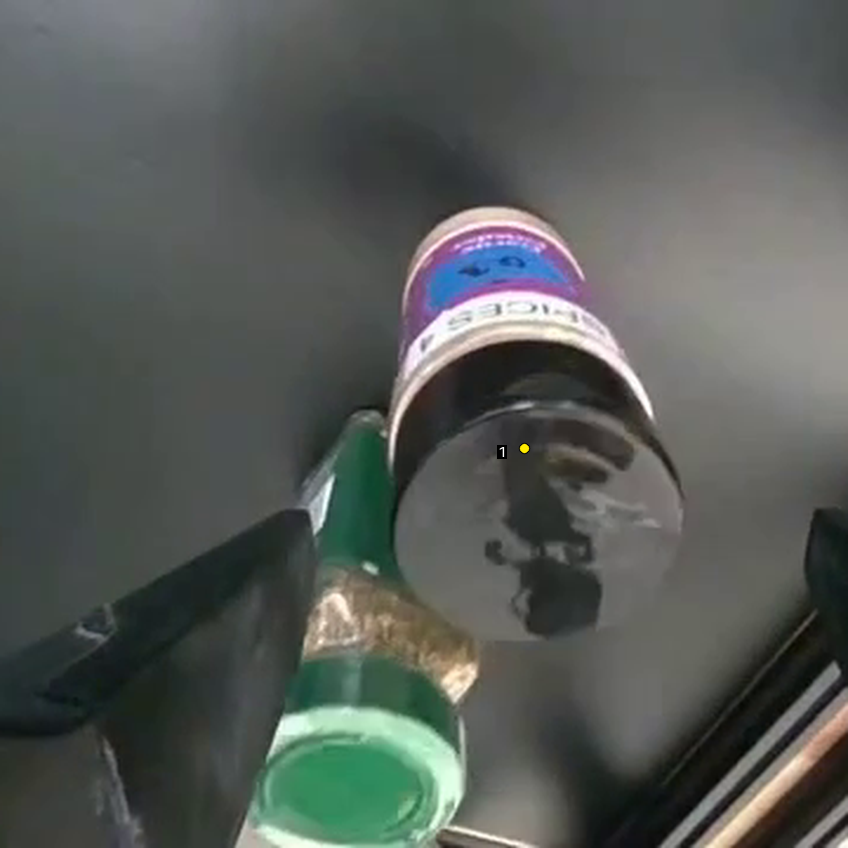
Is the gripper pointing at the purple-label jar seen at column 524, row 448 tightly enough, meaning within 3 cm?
Yes
